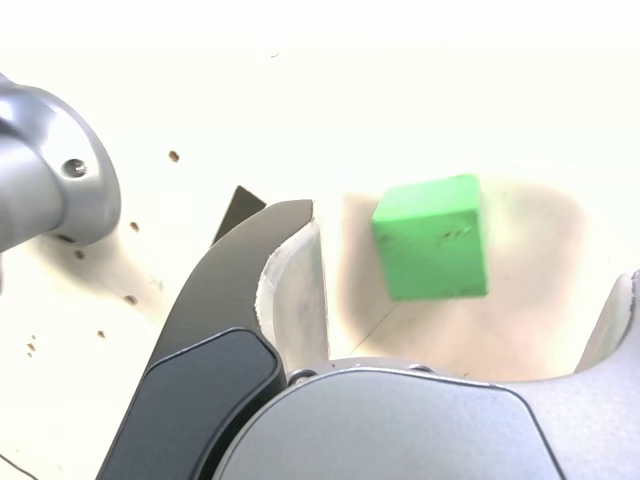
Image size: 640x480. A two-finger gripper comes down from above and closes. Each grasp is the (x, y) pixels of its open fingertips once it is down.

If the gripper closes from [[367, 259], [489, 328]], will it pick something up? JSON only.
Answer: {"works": false, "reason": "slips"}

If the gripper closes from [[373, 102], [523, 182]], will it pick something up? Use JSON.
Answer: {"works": false, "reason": "slips"}

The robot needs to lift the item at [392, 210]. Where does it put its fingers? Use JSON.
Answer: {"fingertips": [[369, 234], [512, 218]]}

